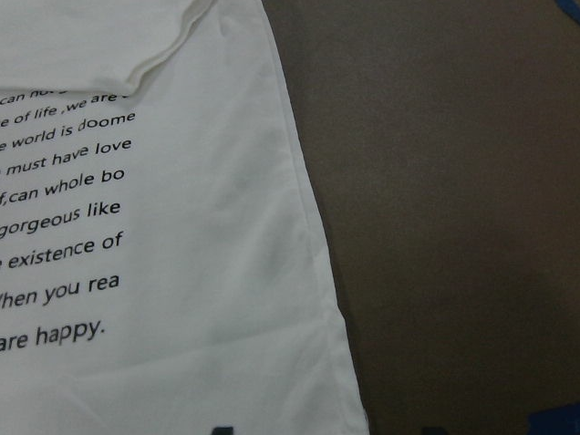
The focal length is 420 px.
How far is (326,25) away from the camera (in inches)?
11.08

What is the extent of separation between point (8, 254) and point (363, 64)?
9.17 inches

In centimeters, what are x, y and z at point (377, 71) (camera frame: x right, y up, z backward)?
(5.2, 8.8, -25.3)

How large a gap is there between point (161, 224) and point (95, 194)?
50 mm

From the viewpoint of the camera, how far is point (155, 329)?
0.647 ft

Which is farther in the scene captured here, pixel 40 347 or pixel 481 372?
pixel 40 347

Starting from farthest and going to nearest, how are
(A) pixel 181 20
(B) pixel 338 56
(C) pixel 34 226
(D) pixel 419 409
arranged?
(A) pixel 181 20, (B) pixel 338 56, (C) pixel 34 226, (D) pixel 419 409

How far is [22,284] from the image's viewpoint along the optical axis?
22.3cm

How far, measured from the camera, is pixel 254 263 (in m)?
0.204

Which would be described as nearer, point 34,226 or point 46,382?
point 46,382

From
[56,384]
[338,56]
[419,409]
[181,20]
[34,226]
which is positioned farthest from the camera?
[181,20]

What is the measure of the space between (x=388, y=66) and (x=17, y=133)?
0.245 meters

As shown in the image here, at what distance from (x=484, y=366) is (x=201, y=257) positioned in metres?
0.135

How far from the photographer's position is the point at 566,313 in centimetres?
17.2

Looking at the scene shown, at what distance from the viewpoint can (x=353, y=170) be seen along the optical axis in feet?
0.729

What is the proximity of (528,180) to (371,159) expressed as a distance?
7.6 cm

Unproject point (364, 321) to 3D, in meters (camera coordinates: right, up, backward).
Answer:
(0.032, -0.045, -0.184)

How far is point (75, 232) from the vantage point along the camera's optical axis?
23.3 centimetres

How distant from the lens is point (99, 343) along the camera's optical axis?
199 millimetres

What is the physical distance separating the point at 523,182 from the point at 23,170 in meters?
0.287

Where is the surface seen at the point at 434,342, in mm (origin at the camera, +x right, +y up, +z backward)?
(60, -52, -175)

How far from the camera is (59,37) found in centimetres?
32.1
